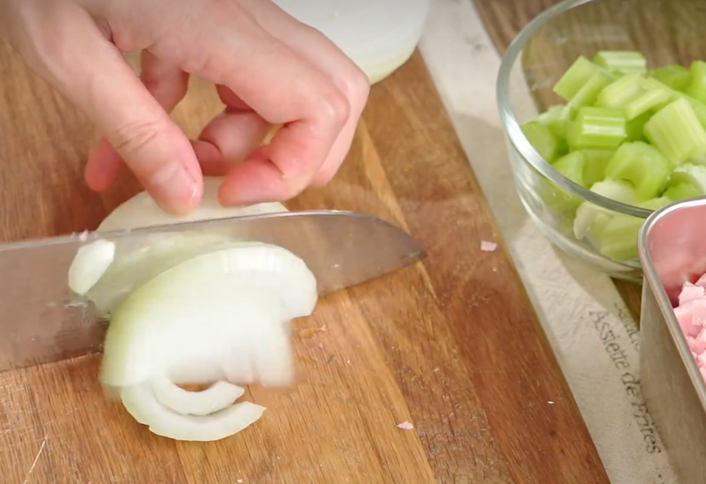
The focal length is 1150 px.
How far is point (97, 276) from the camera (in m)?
0.396
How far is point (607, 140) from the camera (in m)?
0.455
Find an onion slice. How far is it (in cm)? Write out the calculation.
Pixel: (187, 423)
Edges: (125, 407), (256, 421)
Size in the image = √((256 − 125)² + (421 − 407)²) = 132 px
Real size ≈ 4.5 cm
Distance = focal length × real size / size in the image = 1150 × 4.5 / 132 = 39.2 cm
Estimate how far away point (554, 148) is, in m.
0.470
